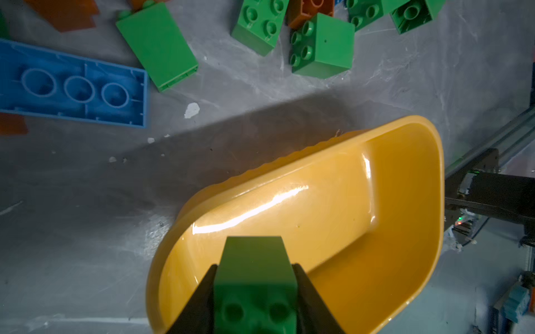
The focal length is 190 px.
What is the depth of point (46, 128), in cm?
11.4
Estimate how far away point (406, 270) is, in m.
0.191
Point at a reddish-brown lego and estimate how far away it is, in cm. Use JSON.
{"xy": [296, 13], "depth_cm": 14.5}
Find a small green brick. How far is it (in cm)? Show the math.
Position in the image: (255, 282)
Edge pixels: (213, 285), (297, 285)
Size in pixels = 297 − 213 = 84 px
True size ≈ 2.8 cm
Distance = focal length × true size / size in pixels = 190 × 2.8 / 84 = 6.3 cm
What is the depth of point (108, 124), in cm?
11.5
